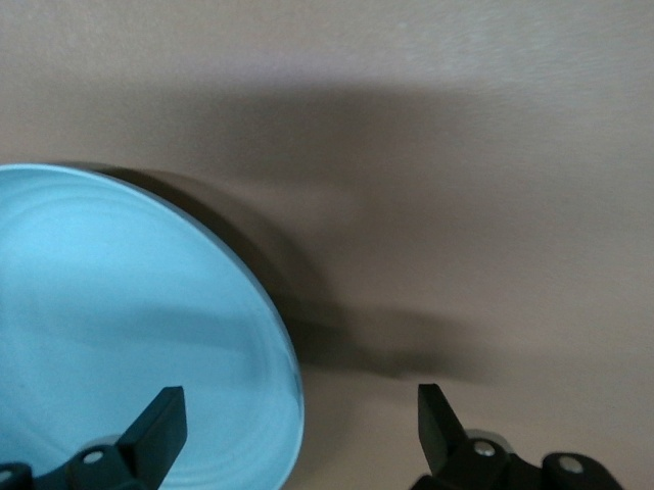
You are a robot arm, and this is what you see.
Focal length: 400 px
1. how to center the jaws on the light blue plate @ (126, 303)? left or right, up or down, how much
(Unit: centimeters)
9.0 cm left, 2.8 cm up
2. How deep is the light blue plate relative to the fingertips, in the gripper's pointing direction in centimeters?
3.5 cm
